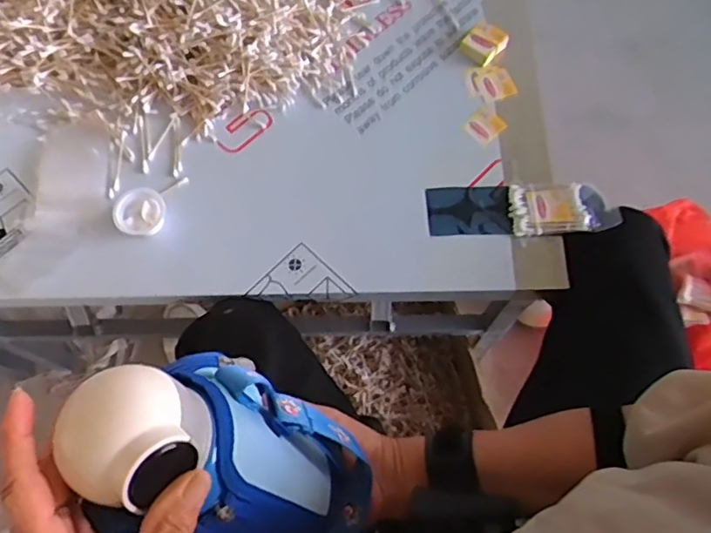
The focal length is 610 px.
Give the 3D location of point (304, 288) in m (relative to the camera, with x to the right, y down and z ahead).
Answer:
(-0.054, 0.024, 0.644)

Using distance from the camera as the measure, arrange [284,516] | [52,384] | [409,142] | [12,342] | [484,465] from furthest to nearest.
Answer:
1. [52,384]
2. [12,342]
3. [409,142]
4. [484,465]
5. [284,516]

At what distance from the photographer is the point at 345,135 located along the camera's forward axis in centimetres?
71.8

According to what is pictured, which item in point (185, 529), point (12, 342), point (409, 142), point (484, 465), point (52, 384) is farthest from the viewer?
point (52, 384)

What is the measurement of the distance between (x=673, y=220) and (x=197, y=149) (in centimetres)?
73.1

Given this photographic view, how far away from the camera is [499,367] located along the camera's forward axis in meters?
1.05

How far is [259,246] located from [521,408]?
37.9 centimetres

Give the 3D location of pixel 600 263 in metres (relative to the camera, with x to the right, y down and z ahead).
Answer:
(0.250, -0.003, 0.620)

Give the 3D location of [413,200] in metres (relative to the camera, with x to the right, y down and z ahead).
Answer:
(0.064, -0.073, 0.674)

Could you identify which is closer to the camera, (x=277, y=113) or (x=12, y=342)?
(x=277, y=113)

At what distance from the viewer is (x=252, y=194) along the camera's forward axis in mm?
715

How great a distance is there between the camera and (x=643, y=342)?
24.85 inches

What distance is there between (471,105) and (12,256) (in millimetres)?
541

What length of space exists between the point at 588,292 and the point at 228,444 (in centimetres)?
42.9

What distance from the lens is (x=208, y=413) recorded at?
332 mm

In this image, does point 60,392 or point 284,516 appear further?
point 60,392

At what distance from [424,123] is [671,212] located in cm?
48.3

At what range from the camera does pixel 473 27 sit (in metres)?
0.76

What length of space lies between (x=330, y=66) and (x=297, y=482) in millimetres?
514

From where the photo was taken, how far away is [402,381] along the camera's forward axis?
3.228 ft

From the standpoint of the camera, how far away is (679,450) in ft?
1.20

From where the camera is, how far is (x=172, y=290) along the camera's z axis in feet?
2.23

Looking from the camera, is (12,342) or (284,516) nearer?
(284,516)
